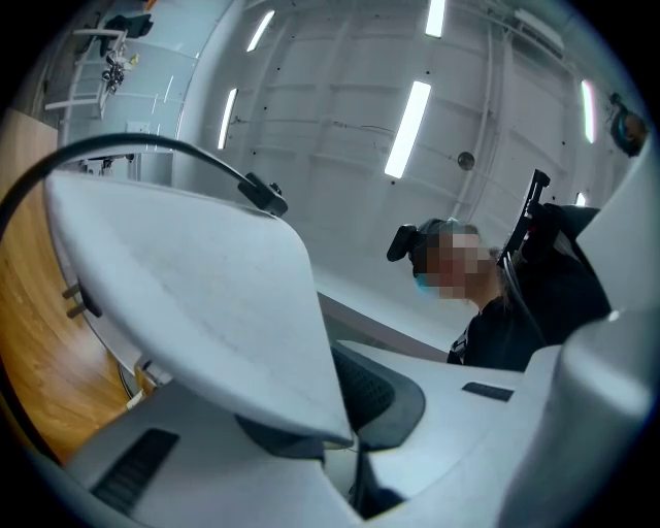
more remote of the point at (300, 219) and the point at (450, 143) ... the point at (300, 219)
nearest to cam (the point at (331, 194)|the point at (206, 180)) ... the point at (331, 194)
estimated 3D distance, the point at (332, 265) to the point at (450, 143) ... 2.62 metres
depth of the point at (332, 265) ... 2.72 metres
